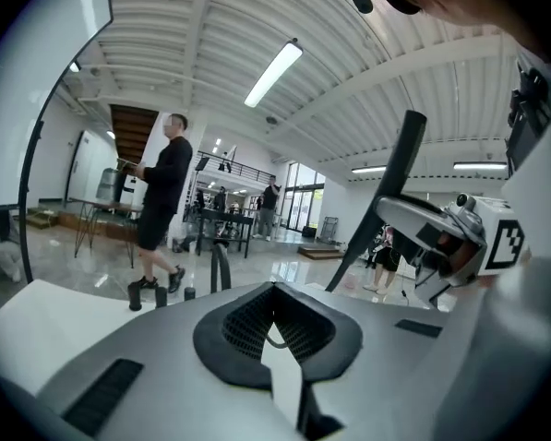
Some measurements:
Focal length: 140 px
(1) I'd like the distance from the camera to the spot at (369, 283). [feet] A rough figure will do. Just the number.
Solution: 8
(2) How far away does the spot at (231, 263) sit from the point where this was shot? [feet] A rough figure will do. Just the number.
Solution: 8
(3) what depth is the spot at (317, 130) at
[feet] A rough figure will do. Just the number.
Solution: 8
(4) Going by depth from the camera, is the spot at (209, 114) the nearer one relative to the spot at (171, 148)? Write 1 for yes and 0 for no.
Solution: 0
(5) Checking: how far is the spot at (337, 204) from my camera right now? [feet] A rough figure will do. Just the number.
Solution: 18
(6) What's the z-distance of the spot at (196, 138) from the camera? [feet] A rough figure will do. Just the number.
Solution: 8
